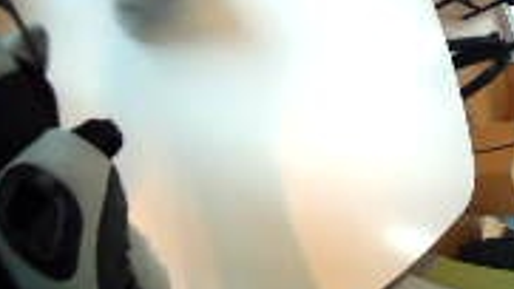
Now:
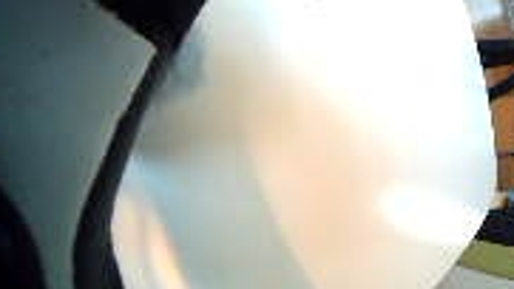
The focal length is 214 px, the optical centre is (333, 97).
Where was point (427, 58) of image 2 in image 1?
[377, 36]
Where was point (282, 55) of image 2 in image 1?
[257, 10]
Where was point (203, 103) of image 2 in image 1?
[202, 26]
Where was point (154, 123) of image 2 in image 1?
[170, 31]
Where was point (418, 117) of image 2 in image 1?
[365, 76]
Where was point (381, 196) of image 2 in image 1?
[326, 128]
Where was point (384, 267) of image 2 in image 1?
[330, 204]
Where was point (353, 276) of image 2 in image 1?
[295, 196]
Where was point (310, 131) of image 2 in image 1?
[269, 59]
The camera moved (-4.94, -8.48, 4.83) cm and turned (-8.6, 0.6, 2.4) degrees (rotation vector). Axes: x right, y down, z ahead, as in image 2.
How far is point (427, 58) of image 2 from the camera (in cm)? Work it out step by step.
Same point in image 1: (377, 36)
Lens distortion: too large to triangulate
Depth: about 22.0 cm
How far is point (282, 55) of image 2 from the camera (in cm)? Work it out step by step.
Same point in image 1: (257, 10)
Lens distortion: too large to triangulate
Depth: about 13.4 cm
